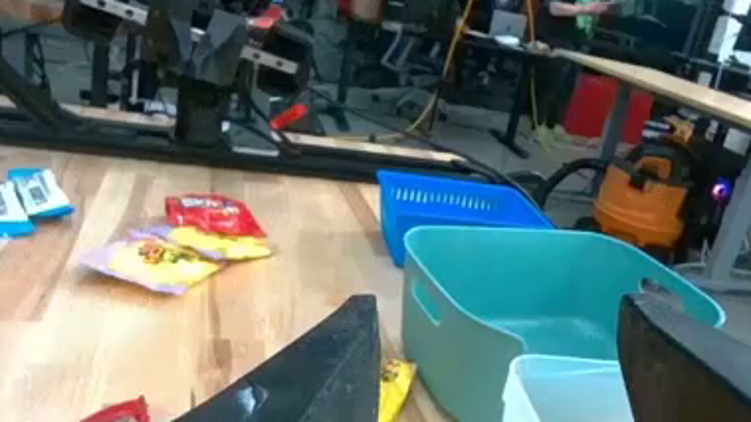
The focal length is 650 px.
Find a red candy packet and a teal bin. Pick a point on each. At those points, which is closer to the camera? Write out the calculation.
Red candy packet: pixel (211, 212), depth ≈ 56.2 cm
Teal bin: pixel (514, 292), depth ≈ 50.8 cm
Depths: 50.8 < 56.2
Closer: teal bin
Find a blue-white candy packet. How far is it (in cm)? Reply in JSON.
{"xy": [44, 201], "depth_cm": 51.3}
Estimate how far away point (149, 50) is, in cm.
50.8
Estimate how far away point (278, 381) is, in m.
0.073
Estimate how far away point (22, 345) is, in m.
0.366
